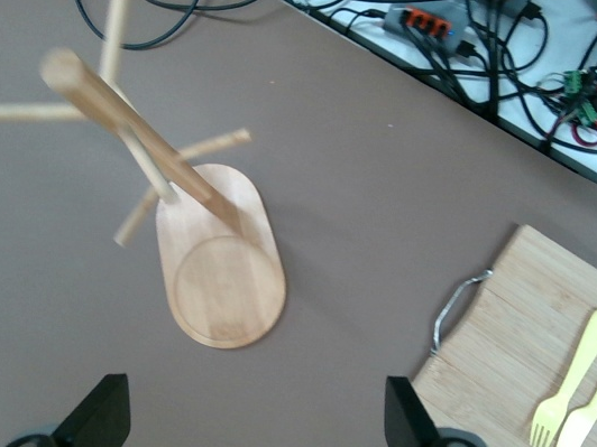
The camera depth at the mug tree located at <219, 266> is 50.0 cm.
The spot at pixel <481, 78> appears at a camera distance of 53.0 cm.
Of the two, the spot at pixel <255, 54> and the spot at pixel <541, 266>, the farther is the spot at pixel <255, 54>.
In this image, the depth of the spot at pixel <495, 130> is roughly 51.7 cm.
From the lens, the spot at pixel <145, 5> is about 58.0 cm away.
